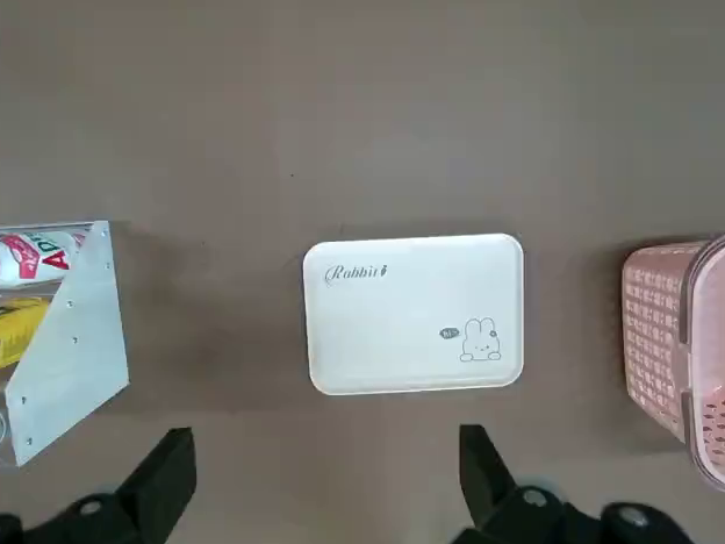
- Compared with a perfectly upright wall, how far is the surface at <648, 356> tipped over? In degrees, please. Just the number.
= 8
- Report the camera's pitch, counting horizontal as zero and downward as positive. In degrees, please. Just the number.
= 83
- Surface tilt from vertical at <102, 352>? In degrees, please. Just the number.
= 0
